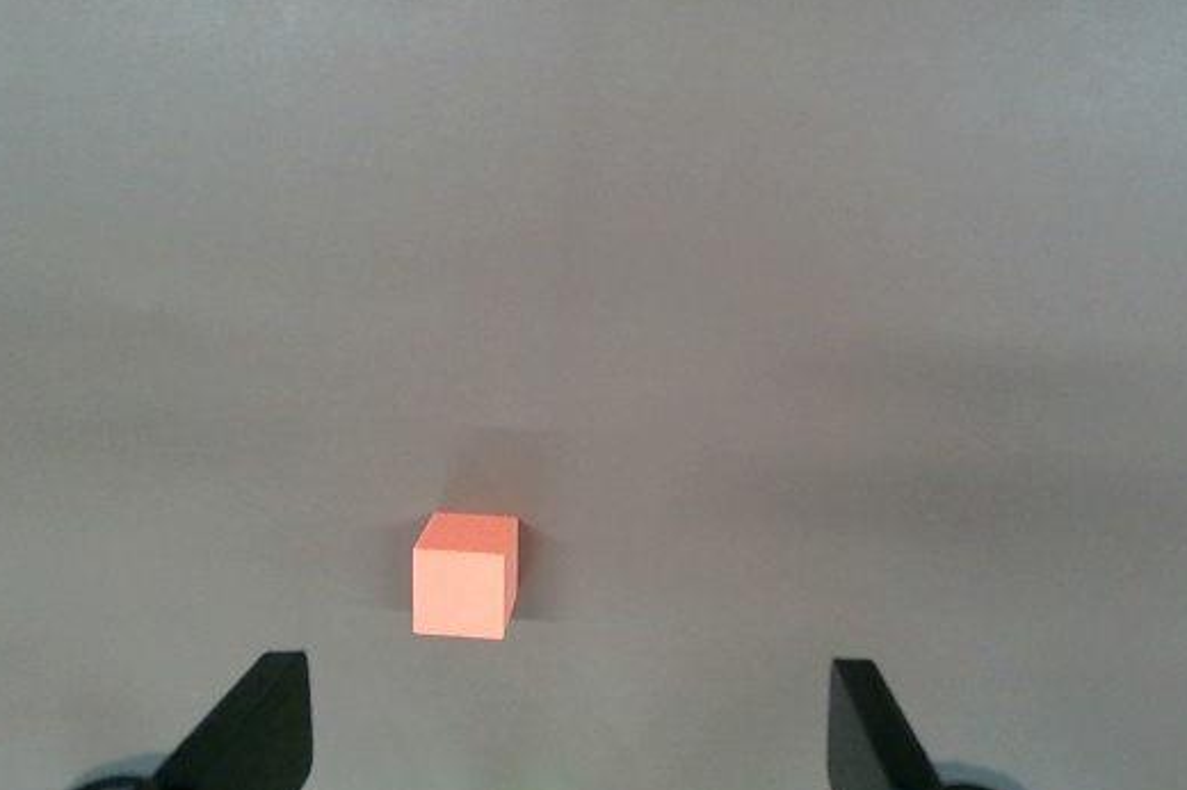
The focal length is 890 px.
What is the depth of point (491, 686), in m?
0.668
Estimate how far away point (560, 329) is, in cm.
59.6
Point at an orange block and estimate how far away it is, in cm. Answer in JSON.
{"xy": [464, 555], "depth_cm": 57.6}
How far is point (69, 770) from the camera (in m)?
0.692
